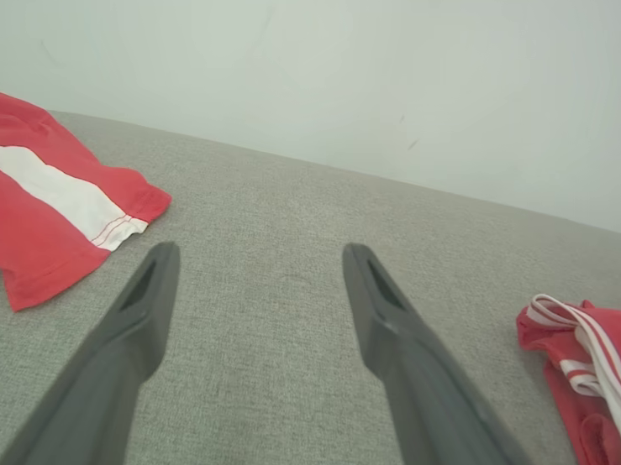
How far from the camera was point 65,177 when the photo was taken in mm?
269

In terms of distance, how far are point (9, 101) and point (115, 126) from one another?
0.117 meters

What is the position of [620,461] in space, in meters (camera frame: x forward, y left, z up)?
(0.218, -0.155, -0.115)

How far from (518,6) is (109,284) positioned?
0.638 meters

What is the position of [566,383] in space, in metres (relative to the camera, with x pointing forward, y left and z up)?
(0.260, -0.151, -0.090)

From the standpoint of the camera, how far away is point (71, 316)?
205 millimetres

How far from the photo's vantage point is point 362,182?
0.453m

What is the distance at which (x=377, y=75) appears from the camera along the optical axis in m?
0.625

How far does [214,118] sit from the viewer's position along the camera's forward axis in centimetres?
63.4

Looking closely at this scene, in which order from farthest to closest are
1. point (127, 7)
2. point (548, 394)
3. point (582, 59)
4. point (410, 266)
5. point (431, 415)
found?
point (582, 59), point (127, 7), point (410, 266), point (548, 394), point (431, 415)

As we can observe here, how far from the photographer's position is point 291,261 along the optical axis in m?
0.287

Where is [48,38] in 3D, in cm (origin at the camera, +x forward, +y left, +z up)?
(55.3, 38.6, 29.2)

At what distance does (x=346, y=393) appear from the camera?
21.8 cm

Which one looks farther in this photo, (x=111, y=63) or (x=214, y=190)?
(x=111, y=63)

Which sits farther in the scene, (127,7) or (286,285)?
(127,7)

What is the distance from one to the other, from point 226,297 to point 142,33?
49.5 cm

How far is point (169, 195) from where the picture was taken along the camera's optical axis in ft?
0.973

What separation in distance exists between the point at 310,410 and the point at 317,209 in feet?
0.641

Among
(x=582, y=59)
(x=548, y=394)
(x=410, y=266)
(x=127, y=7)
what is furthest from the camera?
(x=582, y=59)

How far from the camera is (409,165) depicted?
2.317 ft

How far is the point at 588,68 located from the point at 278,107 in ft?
1.481

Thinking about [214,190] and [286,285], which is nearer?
[286,285]

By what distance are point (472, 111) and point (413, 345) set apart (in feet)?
2.176
